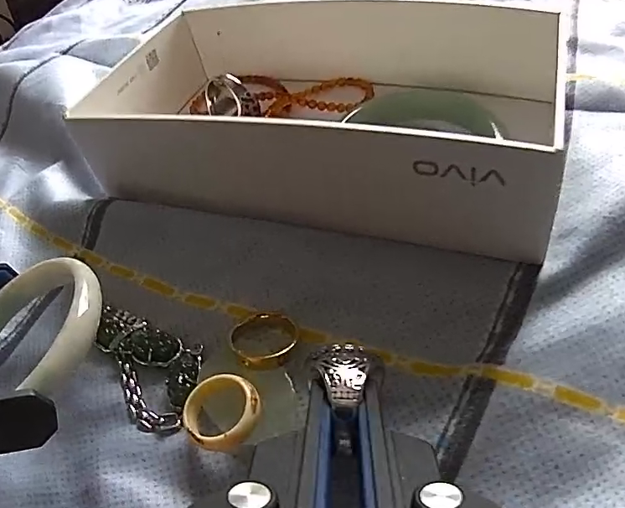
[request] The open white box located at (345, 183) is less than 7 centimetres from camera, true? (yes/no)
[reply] no
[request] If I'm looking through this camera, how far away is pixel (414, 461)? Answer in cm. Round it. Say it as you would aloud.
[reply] nine centimetres
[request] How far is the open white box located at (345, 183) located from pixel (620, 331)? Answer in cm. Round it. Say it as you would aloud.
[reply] nine centimetres
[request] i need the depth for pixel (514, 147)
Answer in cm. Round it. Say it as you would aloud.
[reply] twelve centimetres
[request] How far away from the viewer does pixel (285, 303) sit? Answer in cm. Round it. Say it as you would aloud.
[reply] sixteen centimetres
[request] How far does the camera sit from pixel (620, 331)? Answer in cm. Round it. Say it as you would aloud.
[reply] thirteen centimetres
